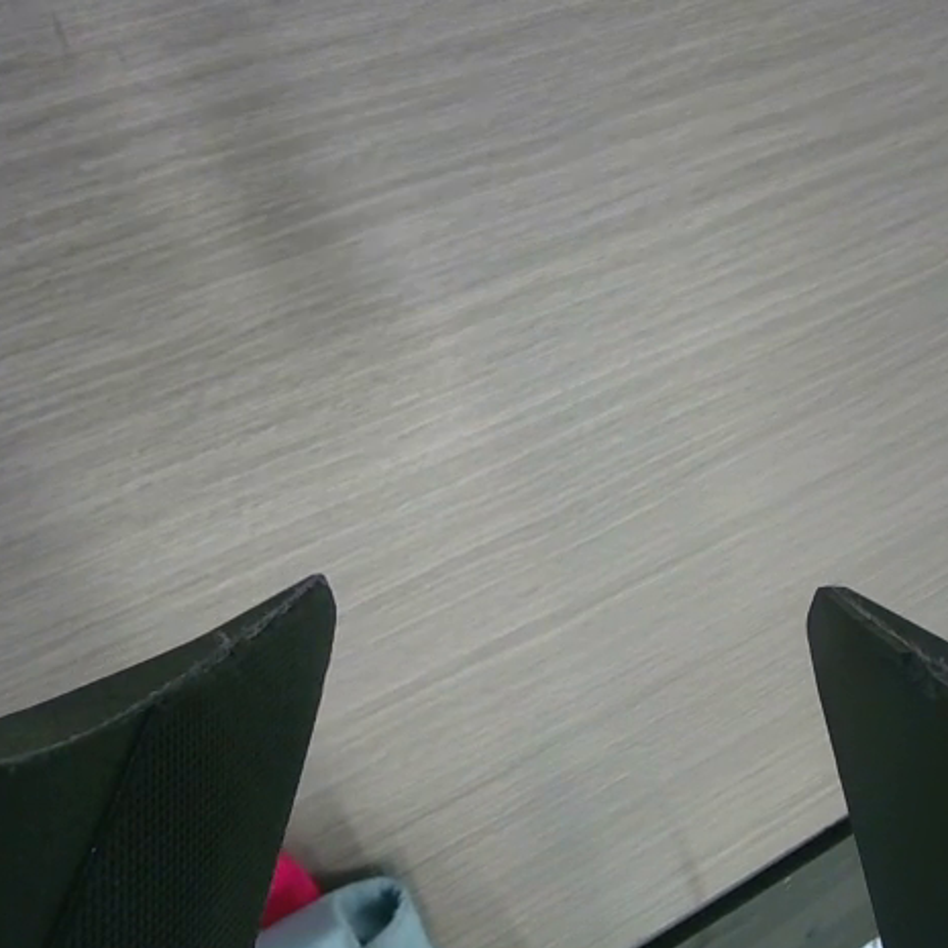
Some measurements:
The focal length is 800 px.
Seen in this image, does the gripper lie left or right of the cloth at pixel (337, 936)?
right
Please indicate whether the red garment at pixel (292, 891) is to the left or right of the robot's gripper in the image.
left
